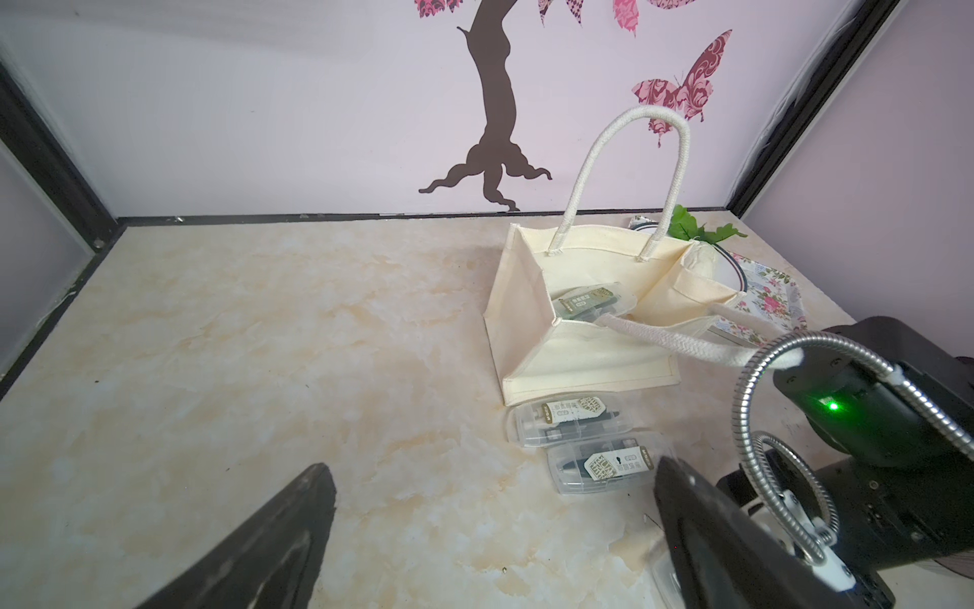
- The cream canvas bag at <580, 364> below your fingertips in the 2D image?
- no
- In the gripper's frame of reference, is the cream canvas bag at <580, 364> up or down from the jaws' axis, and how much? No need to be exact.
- 14 centimetres down
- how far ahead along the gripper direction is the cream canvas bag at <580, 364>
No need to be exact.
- 23 centimetres
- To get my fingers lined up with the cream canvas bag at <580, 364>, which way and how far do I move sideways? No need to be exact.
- 10 centimetres to the right
